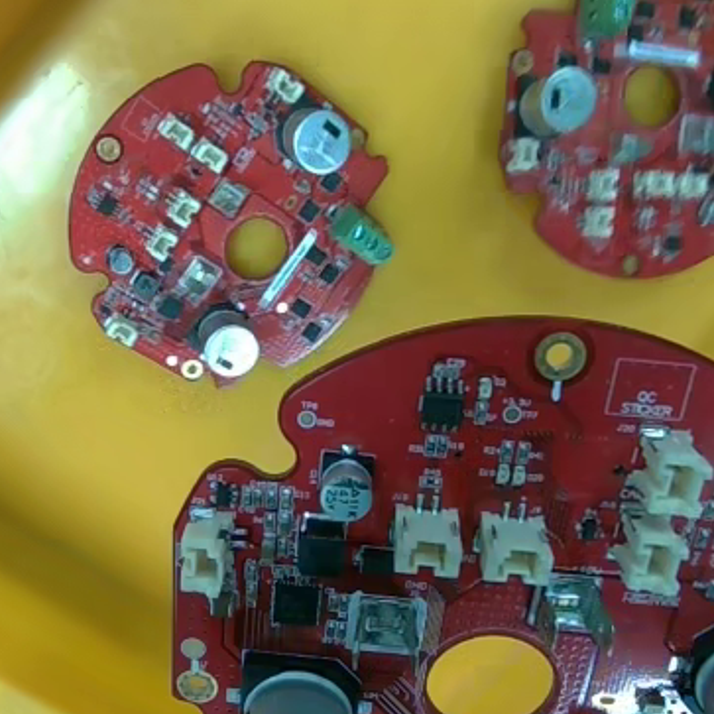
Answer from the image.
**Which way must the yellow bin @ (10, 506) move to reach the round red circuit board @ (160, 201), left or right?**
Right.

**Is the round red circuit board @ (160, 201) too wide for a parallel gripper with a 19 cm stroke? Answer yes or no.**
No.

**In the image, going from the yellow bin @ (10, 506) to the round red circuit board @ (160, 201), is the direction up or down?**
Up.

